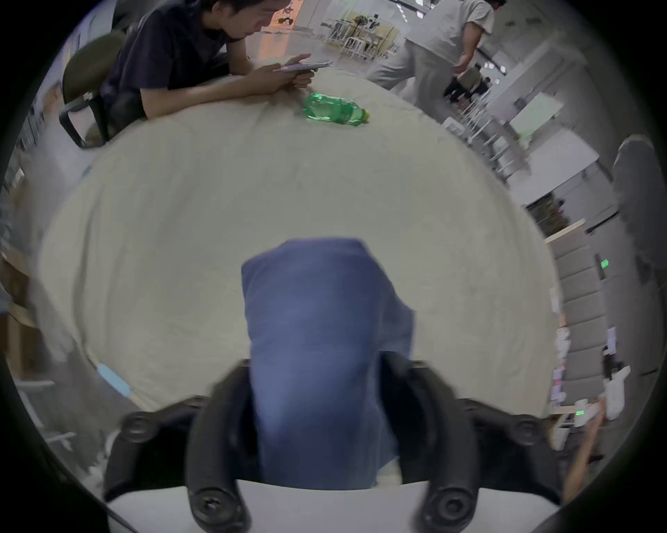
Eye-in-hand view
### Which is nearer in depth, the spot at (233, 355) or the spot at (391, 186)?
(A) the spot at (233, 355)
(B) the spot at (391, 186)
(A)

### Which has more distance from the camera: the spot at (483, 237) or the spot at (492, 308)?
(A) the spot at (492, 308)
(B) the spot at (483, 237)
(B)

### Tell me how far into the scene the spot at (467, 379) sits, measured from the camera.
(A) 37.7 cm
(B) 24.5 cm
(B)

### Need depth of the spot at (384, 131) from the camera.
(A) 60.6 cm
(B) 28.0 cm
(C) 19.1 cm
(D) 41.2 cm
(D)

### From this vantage point, how far off is the spot at (300, 145)?
(A) 56.6 cm
(B) 29.2 cm
(C) 15.0 cm
(D) 109.8 cm
(B)

### how far is it the spot at (300, 145) to the spot at (467, 379)
(A) 88.2 cm
(B) 48.5 cm
(B)

